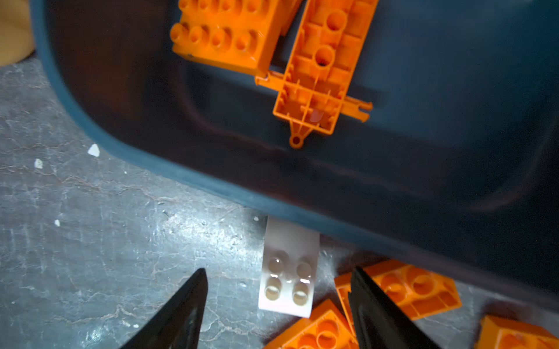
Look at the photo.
Q1. As a shutter curtain closes across the frame starting from the right, which is hidden last, the orange brick seen at <321, 331> or the orange lego seen at <505, 333>?
A1. The orange brick

Q2. Drawing a vertical divider line midway between the orange brick seen at <321, 331> and the orange lego seen at <505, 333>, which side of it is the orange lego seen at <505, 333> on, right or left?
A2. Right

